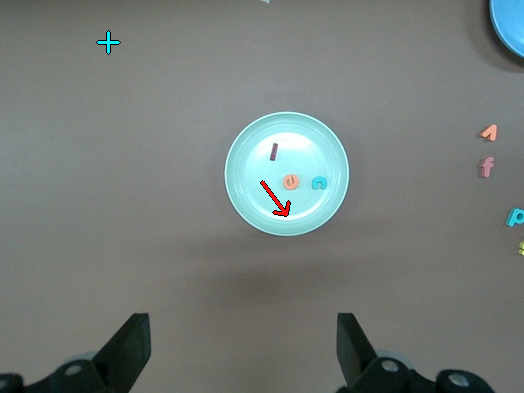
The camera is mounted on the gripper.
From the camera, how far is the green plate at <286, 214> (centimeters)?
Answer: 53.0
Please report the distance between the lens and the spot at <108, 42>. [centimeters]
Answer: 51.1
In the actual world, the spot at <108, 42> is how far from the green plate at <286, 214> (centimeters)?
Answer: 40.3
